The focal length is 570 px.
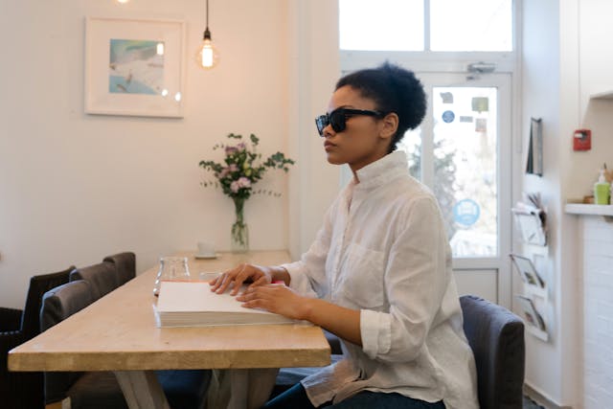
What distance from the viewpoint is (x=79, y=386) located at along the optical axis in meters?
1.71

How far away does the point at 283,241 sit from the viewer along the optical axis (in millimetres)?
3285

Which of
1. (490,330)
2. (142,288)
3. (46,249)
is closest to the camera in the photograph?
(490,330)

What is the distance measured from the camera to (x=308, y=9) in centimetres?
307

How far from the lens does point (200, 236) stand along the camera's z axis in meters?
3.23

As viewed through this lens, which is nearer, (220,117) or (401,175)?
(401,175)

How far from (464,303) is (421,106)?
529 mm

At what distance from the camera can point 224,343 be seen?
1040mm

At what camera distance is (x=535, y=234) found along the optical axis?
10.1 feet

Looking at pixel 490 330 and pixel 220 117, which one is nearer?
pixel 490 330

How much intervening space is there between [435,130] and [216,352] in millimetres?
2685

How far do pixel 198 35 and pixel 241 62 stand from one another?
11.0 inches

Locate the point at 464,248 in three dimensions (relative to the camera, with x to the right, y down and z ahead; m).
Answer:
(0.95, 0.26, 3.45)

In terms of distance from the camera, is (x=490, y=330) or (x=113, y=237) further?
(x=113, y=237)

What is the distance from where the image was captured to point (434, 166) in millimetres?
3408

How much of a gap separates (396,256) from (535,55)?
2.46 m

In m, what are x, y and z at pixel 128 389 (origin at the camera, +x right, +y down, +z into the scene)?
(-0.36, 0.37, 1.16)

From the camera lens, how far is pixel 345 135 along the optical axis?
1406 millimetres

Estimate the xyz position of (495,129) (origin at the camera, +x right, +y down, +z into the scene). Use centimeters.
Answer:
(114, -45, 345)

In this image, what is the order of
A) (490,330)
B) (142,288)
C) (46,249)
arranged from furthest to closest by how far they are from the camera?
(46,249)
(142,288)
(490,330)

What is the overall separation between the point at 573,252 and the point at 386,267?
79.3 inches

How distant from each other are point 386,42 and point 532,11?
2.73ft

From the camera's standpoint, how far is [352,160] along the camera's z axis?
1.43 m
